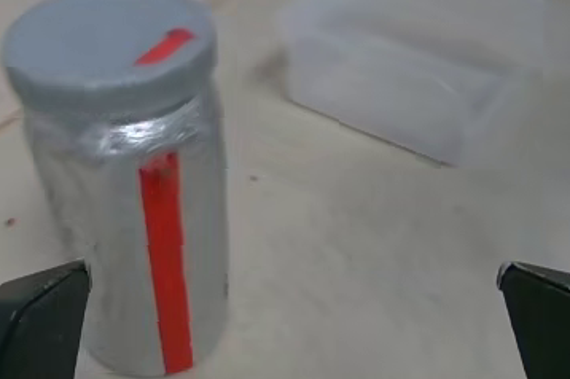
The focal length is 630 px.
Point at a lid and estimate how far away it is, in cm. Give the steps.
Position in the image: (107, 42)
Endpoints: (2, 50), (215, 50)
Apparent size = 215 - 2 = 213 px
Actual size ≈ 5.0 cm
Depth = focal length * actual size / apparent size = 630 * 5.0 / 213 = 14.8 cm
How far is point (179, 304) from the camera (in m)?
0.18
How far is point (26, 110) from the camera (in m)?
0.14
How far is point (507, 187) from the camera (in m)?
0.26
